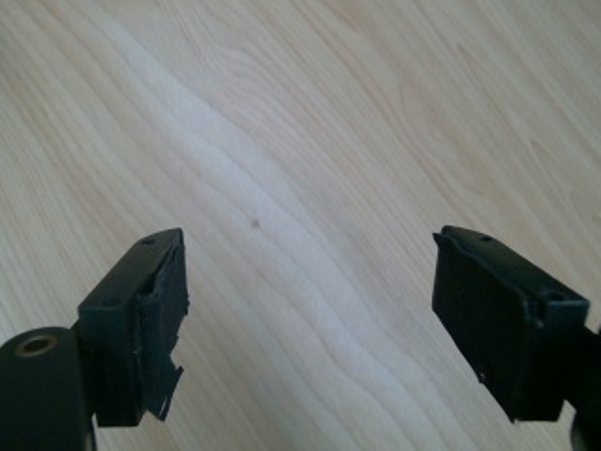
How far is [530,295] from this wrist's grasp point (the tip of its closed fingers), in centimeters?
5.6

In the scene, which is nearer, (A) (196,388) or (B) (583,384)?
(B) (583,384)

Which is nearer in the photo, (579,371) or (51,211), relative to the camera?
(579,371)

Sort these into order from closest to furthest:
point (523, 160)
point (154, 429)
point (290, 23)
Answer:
point (154, 429), point (290, 23), point (523, 160)

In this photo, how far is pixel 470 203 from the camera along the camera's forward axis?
0.228 m

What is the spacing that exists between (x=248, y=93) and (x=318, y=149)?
0.045 metres

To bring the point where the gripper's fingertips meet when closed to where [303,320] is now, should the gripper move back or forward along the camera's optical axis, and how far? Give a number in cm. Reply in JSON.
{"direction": "forward", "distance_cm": 6.6}

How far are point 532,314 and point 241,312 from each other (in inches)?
4.78

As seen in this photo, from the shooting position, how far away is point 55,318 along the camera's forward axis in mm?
147

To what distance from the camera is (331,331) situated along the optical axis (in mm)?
181

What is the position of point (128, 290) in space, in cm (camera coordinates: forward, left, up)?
(6.8, 2.9, -1.1)

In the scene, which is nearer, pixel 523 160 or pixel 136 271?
pixel 136 271

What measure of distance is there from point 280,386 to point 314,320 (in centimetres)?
3.1

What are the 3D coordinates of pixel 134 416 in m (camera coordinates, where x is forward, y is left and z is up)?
(0.067, 0.028, -0.032)

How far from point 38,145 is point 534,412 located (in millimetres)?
186

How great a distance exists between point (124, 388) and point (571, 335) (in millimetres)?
73

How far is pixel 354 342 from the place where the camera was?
183 millimetres

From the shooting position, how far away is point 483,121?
0.252 meters

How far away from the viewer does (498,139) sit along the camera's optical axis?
250mm

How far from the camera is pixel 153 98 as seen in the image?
0.186 metres

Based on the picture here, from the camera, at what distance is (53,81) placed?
17.3 centimetres

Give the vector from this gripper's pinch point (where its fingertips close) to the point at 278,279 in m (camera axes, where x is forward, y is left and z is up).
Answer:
(0.068, 0.012, -0.017)

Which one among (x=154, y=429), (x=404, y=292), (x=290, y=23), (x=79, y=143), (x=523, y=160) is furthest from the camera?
(x=523, y=160)

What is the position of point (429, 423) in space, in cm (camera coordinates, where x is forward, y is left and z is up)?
(18.3, -5.7, -8.8)

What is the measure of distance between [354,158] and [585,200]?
155 mm

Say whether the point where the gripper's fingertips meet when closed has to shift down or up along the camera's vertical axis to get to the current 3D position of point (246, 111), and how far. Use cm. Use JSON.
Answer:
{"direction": "up", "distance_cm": 6.3}

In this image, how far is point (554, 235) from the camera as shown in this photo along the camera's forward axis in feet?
0.792
